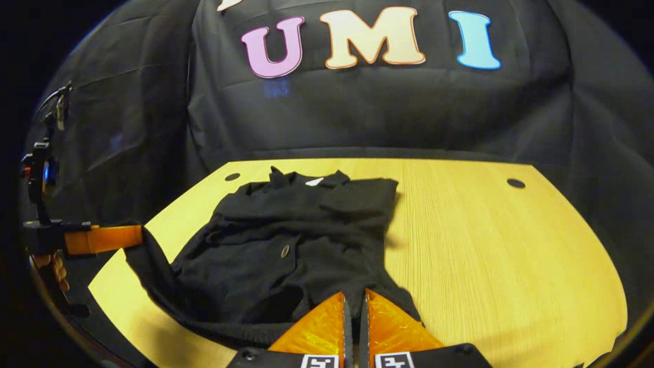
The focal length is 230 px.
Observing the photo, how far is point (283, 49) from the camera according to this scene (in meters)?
0.771

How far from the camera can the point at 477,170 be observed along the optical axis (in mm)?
522

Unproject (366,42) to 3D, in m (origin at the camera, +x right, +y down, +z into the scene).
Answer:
(0.122, -0.589, 0.676)

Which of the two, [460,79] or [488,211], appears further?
[460,79]

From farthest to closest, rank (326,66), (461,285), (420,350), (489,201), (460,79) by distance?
(326,66) > (460,79) > (489,201) > (461,285) > (420,350)

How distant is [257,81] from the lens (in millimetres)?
865

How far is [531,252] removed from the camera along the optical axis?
0.759 ft

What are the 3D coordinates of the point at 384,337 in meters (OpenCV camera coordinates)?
(0.024, 0.076, 0.078)

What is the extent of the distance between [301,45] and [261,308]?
937 mm

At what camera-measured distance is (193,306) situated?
21.8cm

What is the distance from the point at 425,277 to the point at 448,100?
0.724 meters

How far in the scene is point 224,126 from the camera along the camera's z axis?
100.2 cm

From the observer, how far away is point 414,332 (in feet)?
0.257

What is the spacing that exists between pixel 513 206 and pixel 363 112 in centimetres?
62.3

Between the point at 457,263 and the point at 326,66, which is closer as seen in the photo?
the point at 457,263

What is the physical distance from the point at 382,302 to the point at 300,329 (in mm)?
53

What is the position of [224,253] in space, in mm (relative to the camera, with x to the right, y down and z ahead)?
(-160, 115, 313)

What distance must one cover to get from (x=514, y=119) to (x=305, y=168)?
2.617 feet

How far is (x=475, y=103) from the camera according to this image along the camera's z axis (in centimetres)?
66.3

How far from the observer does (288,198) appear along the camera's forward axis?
14.89 inches

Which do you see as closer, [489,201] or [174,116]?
[489,201]

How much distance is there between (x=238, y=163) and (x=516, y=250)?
856 millimetres

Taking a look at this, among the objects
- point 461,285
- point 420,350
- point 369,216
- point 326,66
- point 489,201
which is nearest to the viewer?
point 420,350
